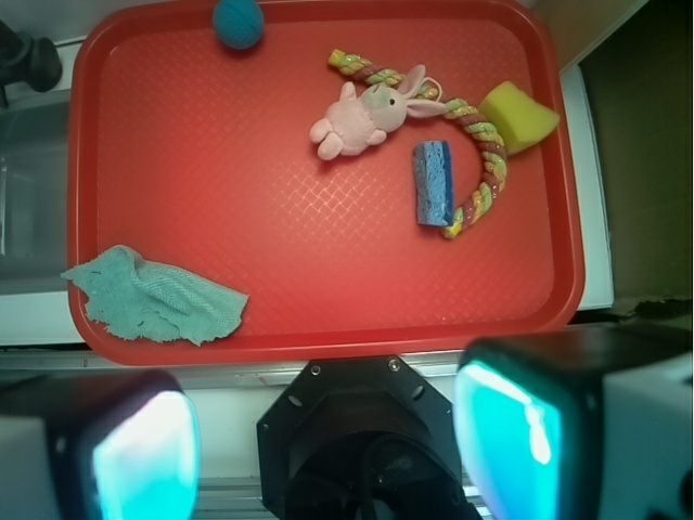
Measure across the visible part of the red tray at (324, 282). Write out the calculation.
Actual size: about 41.0 cm
Edges: (68, 187), (572, 166)
Size in the image = sqrt((572 - 68)^2 + (187 - 166)^2) = 504 px
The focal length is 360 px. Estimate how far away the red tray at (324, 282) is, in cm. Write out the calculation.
Distance from the camera = focal length * actual size / size in the image = 360 * 41.0 / 504 = 29.3 cm
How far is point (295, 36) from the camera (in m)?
0.301
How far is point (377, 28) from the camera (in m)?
0.300
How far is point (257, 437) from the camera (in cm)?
26.9
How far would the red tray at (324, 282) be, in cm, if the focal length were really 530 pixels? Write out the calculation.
Distance from the camera = focal length * actual size / size in the image = 530 * 41.0 / 504 = 43.1 cm
